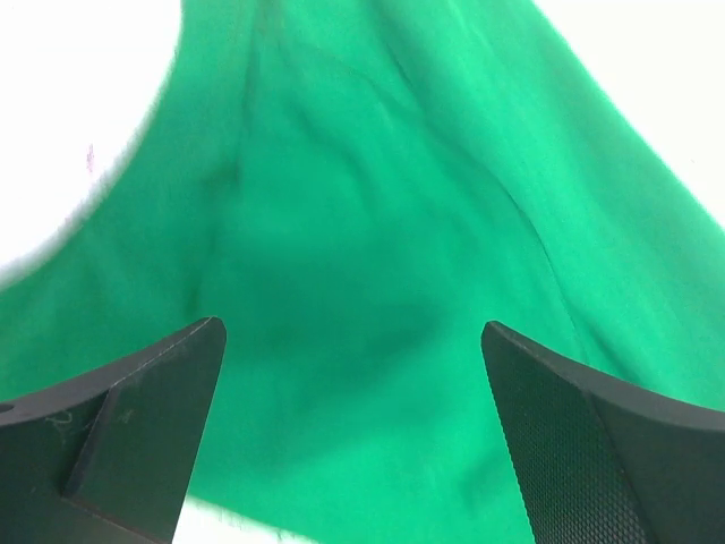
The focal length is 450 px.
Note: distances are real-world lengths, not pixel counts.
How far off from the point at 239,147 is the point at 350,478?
0.510 ft

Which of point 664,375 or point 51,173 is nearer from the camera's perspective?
point 51,173

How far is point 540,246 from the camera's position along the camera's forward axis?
193 mm

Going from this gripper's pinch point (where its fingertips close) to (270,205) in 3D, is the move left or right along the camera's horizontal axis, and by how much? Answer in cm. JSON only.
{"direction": "left", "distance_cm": 3.1}

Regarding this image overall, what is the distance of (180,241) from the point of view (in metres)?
0.17

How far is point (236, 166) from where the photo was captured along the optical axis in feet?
0.55

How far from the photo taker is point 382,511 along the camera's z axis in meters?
0.22

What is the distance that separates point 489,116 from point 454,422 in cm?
13.7

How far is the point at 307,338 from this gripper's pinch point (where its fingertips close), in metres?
0.04

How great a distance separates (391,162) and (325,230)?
0.04 metres

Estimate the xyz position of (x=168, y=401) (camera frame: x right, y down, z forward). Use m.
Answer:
(-0.045, 0.031, 0.108)

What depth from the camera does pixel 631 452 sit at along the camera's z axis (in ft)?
0.23

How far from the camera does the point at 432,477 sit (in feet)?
0.71

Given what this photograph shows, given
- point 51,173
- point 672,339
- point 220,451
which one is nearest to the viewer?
point 51,173

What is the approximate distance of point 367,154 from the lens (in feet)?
0.56

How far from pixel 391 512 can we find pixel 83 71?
228 mm

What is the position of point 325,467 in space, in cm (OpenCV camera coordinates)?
(-1.3, 8.9, 20.5)

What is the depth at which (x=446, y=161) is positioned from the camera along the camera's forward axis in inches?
6.96

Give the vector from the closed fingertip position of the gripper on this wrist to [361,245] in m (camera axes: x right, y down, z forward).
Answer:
(0.005, -0.030, 0.032)

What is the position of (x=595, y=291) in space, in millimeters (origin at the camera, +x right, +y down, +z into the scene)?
(111, 7, 203)

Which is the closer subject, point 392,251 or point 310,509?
point 392,251

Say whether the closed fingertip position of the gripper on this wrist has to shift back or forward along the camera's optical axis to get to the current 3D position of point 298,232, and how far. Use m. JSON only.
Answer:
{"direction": "forward", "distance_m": 0.027}

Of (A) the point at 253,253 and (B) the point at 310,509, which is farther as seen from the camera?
(B) the point at 310,509

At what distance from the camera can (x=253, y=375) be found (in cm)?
18.9

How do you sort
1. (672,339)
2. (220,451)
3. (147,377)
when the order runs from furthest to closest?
1. (672,339)
2. (220,451)
3. (147,377)

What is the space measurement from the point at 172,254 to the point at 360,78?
98mm

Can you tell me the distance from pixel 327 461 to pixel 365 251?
0.328 ft
